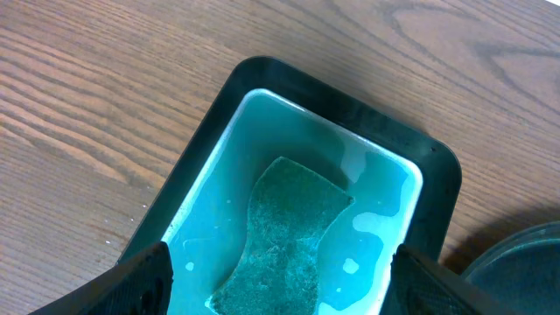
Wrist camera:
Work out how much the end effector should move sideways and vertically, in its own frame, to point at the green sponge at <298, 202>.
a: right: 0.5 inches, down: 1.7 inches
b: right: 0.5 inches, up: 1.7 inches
a
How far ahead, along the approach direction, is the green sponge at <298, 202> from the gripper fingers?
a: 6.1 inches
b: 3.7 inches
b
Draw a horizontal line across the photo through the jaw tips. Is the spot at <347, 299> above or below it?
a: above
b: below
b
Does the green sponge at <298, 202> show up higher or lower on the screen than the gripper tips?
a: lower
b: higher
b
